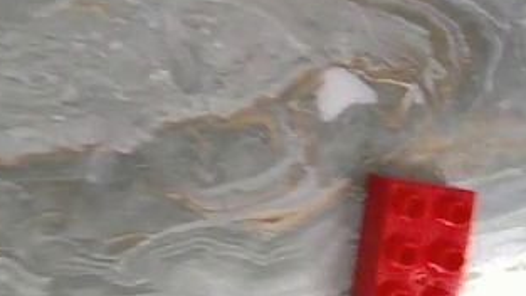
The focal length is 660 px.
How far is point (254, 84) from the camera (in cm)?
23.4
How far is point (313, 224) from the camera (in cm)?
23.8
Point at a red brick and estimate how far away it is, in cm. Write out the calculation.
Position in the image: (410, 259)
Edge pixels: (355, 266), (461, 282)
Apparent span = √((461 - 355)² + (282 - 266)²) = 107 px
Actual span ≈ 3.5 cm
Depth = focal length · actual span / apparent span = 660 · 3.5 / 107 = 21.6 cm
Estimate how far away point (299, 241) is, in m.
0.24
